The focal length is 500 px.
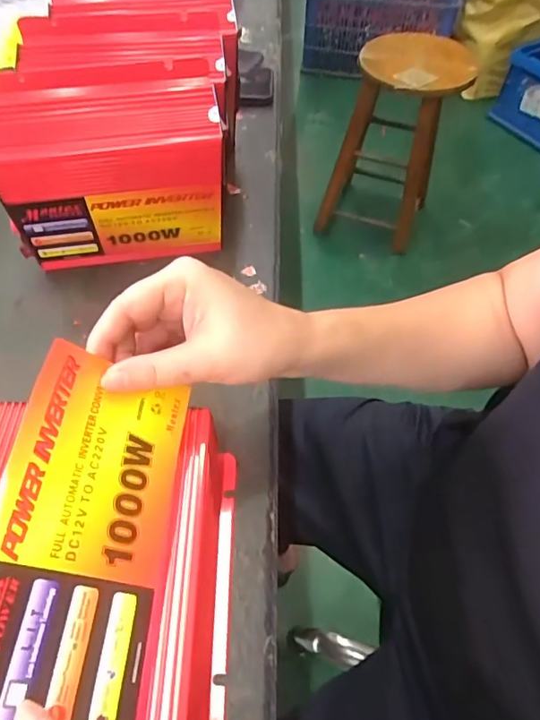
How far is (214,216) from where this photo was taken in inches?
17.00

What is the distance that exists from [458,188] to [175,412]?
166.6cm

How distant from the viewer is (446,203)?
1637mm

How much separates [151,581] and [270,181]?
17.20 inches

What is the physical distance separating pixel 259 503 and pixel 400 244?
1.27 metres

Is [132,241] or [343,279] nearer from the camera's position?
[132,241]

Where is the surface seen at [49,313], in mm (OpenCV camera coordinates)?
(-192, -40, 425)

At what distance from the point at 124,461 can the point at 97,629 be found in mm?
75

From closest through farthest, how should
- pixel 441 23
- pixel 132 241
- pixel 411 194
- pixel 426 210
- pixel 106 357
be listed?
pixel 106 357
pixel 132 241
pixel 411 194
pixel 426 210
pixel 441 23

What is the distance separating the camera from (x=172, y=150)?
1.155 ft

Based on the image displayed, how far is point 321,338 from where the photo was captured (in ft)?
1.00

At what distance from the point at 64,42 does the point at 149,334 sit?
27.4 cm

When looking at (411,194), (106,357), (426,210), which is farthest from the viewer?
(426,210)

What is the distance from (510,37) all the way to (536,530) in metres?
1.94

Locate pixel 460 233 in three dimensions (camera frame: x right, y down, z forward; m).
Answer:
(0.558, -0.375, 1.534)

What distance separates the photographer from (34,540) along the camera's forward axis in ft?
0.71

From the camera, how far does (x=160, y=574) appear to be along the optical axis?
0.24 meters

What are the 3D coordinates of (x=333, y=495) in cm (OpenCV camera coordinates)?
(6.6, 14.4, 54.5)

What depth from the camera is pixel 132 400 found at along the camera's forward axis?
0.881 ft

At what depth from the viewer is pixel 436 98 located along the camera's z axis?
3.895 ft

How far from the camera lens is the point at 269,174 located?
0.55 m

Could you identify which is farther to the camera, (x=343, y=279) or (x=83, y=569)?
(x=343, y=279)

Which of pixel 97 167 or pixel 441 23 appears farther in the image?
pixel 441 23
